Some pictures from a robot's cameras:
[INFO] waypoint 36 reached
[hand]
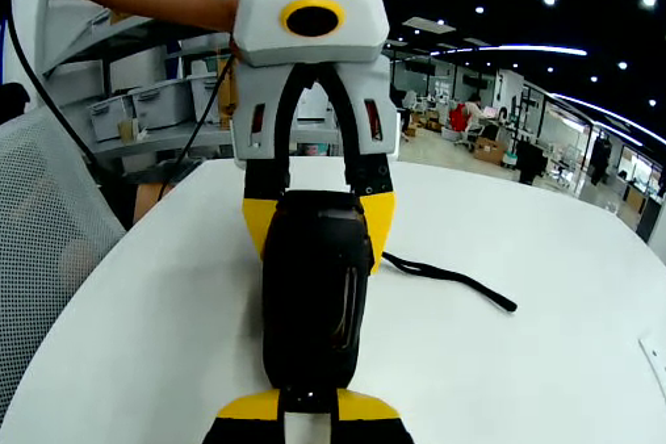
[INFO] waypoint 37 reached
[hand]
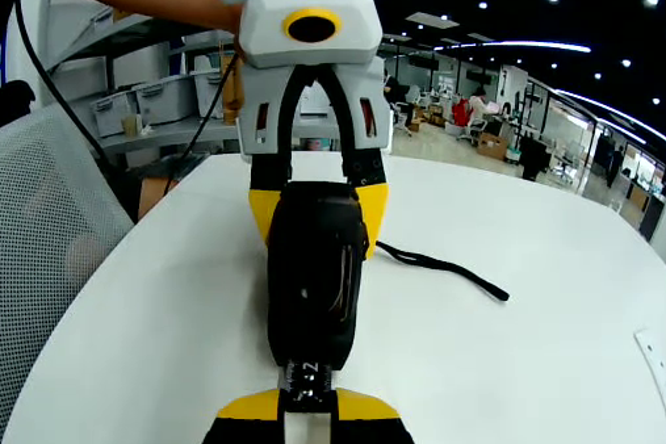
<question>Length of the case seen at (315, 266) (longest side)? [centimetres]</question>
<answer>8.9 cm.</answer>
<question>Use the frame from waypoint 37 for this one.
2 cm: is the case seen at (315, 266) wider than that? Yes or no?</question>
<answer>Yes.</answer>
